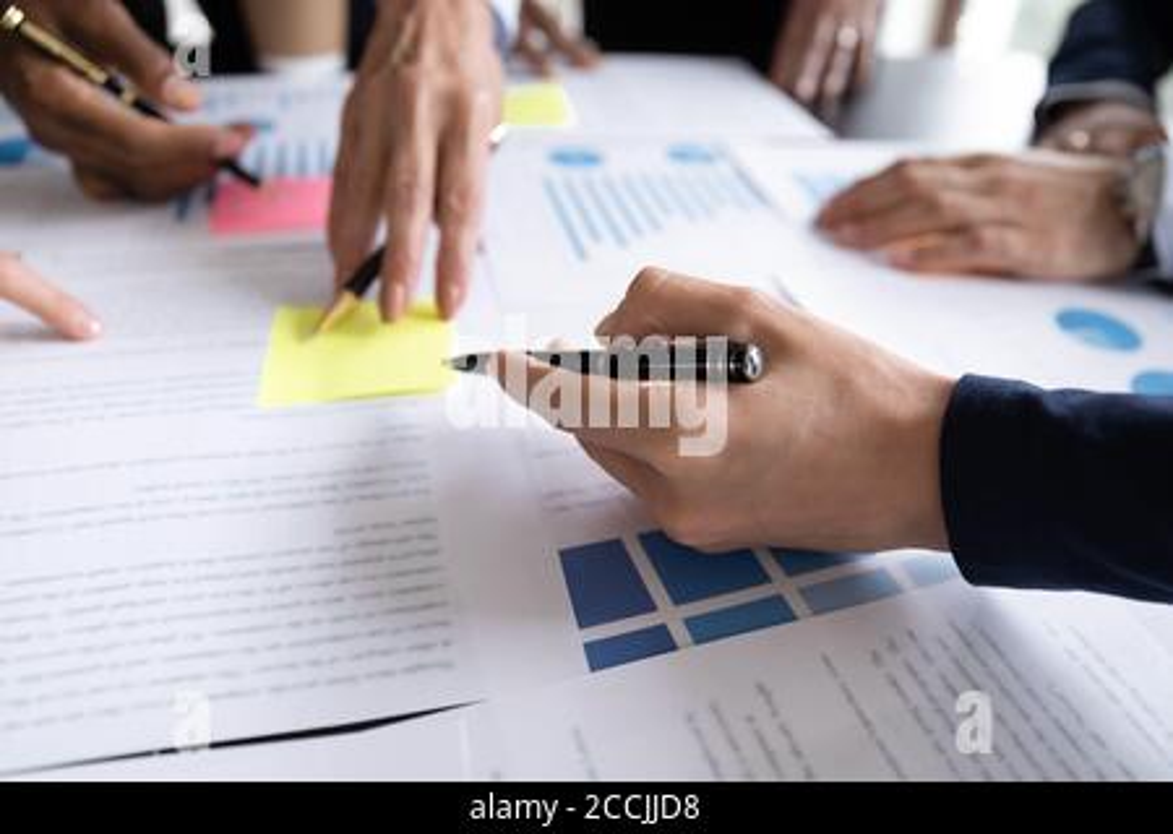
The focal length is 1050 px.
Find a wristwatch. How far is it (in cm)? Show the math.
Position in the image: (1145, 188)
Edges: (1137, 241), (1153, 144)
Apparent span = sqrt((1153 - 1137)^2 + (241 - 144)^2) = 98 px
True span: about 5.4 cm
Depth = focal length * true span / apparent span = 1050 * 5.4 / 98 = 57.9 cm
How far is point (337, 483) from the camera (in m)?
0.41
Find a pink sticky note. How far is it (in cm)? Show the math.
Position in the image: (272, 207)
Edges: (212, 215), (329, 201)
Apparent span = sqrt((329 - 212)^2 + (215 - 201)^2) = 118 px
True span: about 6.8 cm
Depth = focal length * true span / apparent span = 1050 * 6.8 / 118 = 60.5 cm
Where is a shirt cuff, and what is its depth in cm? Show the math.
Position in the image: (999, 486)
Edges: (984, 379), (1015, 585)
Apparent span = sqrt((1015 - 984)^2 + (585 - 379)^2) = 208 px
True span: about 7.2 cm
Depth = focal length * true span / apparent span = 1050 * 7.2 / 208 = 36.3 cm
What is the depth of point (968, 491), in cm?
36.4
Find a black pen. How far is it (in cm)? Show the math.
Position in the image: (650, 360)
Edges: (447, 363), (765, 360)
Apparent span = sqrt((765 - 447)^2 + (363 - 360)^2) = 318 px
True span: about 11.6 cm
Depth = focal length * true span / apparent span = 1050 * 11.6 / 318 = 38.3 cm
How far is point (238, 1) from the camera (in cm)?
84.0
